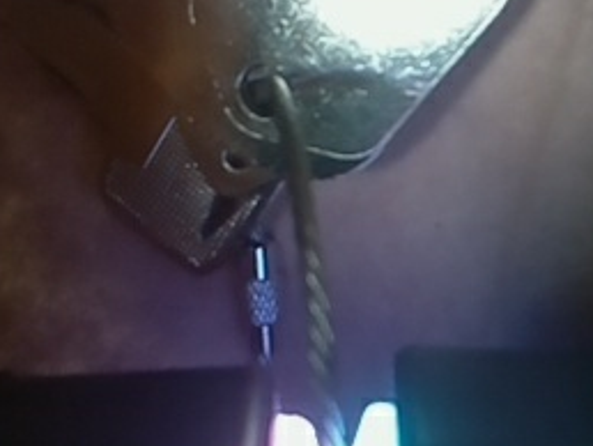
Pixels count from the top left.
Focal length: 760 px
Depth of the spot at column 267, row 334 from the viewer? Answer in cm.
9.1 centimeters or so.
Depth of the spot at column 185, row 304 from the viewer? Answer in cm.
9.3 centimeters or so.
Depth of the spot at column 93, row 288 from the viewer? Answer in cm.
9.4 centimeters or so.
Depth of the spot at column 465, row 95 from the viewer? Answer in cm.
7.0 centimeters or so.
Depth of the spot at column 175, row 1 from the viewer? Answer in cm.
7.7 centimeters or so.
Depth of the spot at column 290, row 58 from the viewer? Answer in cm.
7.3 centimeters or so.
